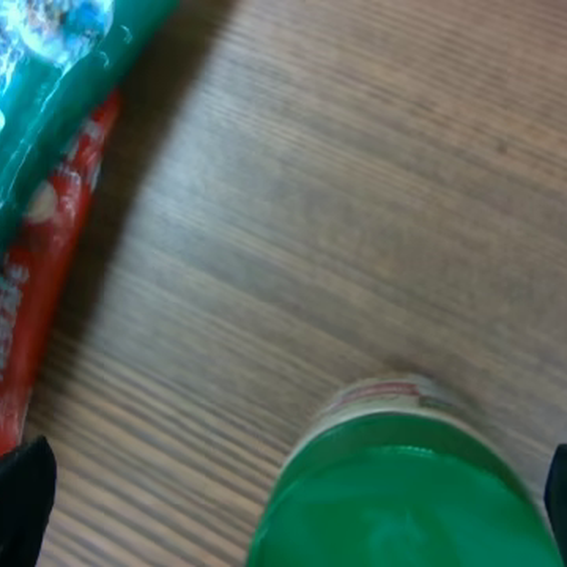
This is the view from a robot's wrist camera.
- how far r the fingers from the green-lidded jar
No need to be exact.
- about 0.02 m
